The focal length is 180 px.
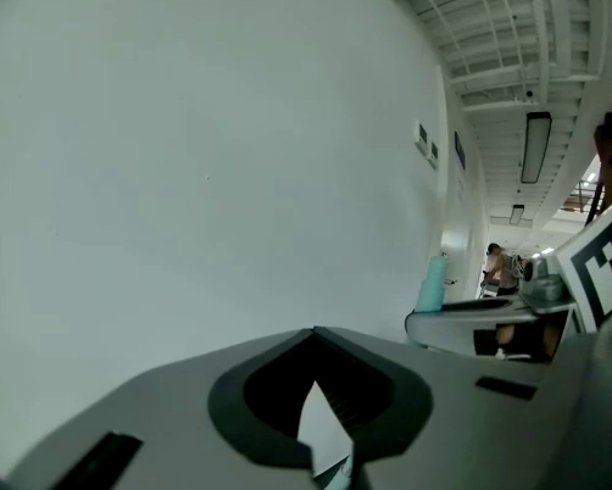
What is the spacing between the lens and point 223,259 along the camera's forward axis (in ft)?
0.716

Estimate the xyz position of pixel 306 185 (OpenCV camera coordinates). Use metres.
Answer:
(0.001, -0.091, 0.273)

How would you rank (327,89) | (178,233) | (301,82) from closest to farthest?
(178,233) → (301,82) → (327,89)

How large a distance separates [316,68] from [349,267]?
1.246ft

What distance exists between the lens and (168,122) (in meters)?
0.155

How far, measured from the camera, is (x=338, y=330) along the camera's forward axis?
101 mm

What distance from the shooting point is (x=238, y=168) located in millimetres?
212

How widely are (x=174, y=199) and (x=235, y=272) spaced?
11.4cm

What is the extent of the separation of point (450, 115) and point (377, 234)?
1.007 metres

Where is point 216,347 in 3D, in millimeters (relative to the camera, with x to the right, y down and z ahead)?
(-122, 141, 222)

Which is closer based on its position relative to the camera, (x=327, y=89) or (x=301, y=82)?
(x=301, y=82)

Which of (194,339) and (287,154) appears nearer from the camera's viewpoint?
(194,339)

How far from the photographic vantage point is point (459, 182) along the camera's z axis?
841 mm

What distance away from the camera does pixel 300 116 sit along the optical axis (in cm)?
24.8

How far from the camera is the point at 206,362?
66mm

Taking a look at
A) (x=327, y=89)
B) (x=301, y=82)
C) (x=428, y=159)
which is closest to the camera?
(x=301, y=82)

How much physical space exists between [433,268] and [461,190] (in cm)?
116.9

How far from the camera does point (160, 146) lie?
15.7cm

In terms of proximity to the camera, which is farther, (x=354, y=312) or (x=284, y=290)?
(x=354, y=312)

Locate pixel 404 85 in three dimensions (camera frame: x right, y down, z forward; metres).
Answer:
(0.305, -0.498, 0.416)

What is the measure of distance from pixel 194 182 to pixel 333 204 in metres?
0.214

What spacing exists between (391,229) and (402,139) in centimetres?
26.0

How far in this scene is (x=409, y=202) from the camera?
47.8cm
